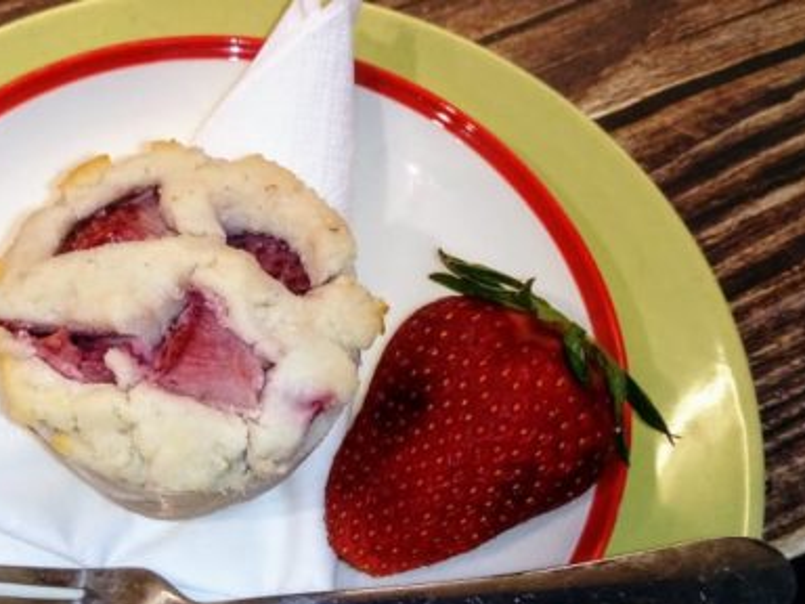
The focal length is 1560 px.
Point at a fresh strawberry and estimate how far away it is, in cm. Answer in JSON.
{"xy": [476, 426], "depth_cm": 29.2}
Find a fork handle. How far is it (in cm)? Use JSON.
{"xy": [579, 588], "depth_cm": 28.6}
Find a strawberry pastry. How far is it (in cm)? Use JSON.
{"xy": [181, 328], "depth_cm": 28.0}
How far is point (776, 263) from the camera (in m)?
0.351
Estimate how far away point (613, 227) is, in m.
0.327
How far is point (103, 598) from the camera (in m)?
0.293
